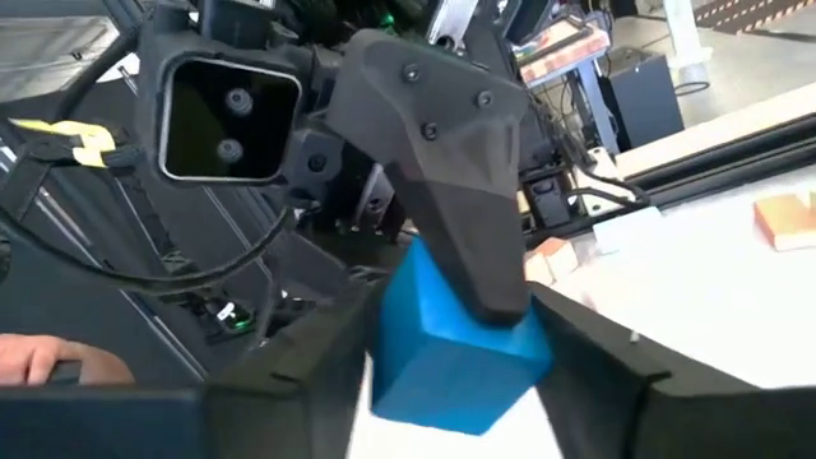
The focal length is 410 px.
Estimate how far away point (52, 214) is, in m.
1.451
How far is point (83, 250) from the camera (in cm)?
149.1
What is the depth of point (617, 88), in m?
1.589
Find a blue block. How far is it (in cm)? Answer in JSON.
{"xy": [457, 367], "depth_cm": 8.4}
